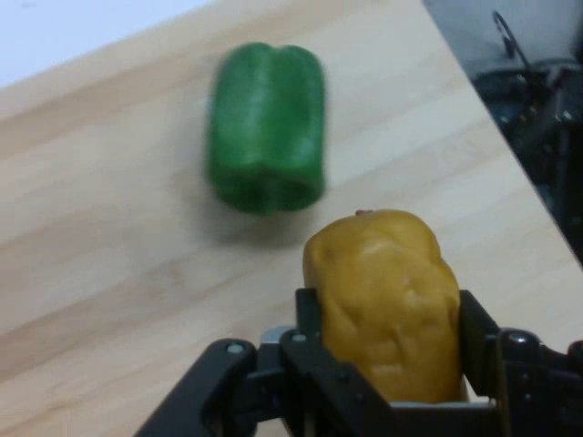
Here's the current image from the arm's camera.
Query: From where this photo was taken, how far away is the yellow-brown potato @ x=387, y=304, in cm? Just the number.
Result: 16.1
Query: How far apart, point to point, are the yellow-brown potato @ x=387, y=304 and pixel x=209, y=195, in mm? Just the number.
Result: 191
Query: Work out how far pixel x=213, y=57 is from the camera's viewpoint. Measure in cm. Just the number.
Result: 34.9
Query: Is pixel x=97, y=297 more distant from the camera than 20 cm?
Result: yes
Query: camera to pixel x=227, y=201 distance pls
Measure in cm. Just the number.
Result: 30.2
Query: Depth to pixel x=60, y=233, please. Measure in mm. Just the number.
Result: 324
